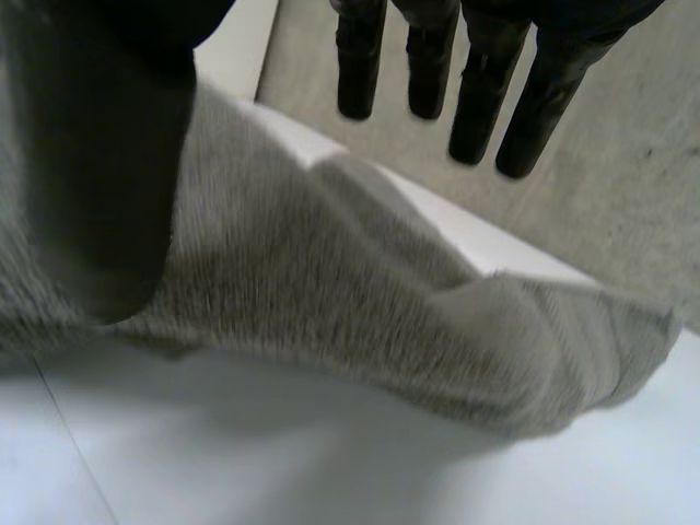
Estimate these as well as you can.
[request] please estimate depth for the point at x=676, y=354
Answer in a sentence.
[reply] Measured from the camera, the point at x=676, y=354 is 0.386 m away.
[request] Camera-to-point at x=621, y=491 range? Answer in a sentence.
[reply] The camera is separated from the point at x=621, y=491 by 0.211 m.
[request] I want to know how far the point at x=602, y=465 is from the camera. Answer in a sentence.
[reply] Relative to the camera, the point at x=602, y=465 sits at a depth of 0.224 m.
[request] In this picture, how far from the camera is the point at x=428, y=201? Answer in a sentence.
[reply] The point at x=428, y=201 is at a depth of 0.596 m.
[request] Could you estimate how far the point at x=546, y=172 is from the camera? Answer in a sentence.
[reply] From the lens, the point at x=546, y=172 is about 0.543 m away.
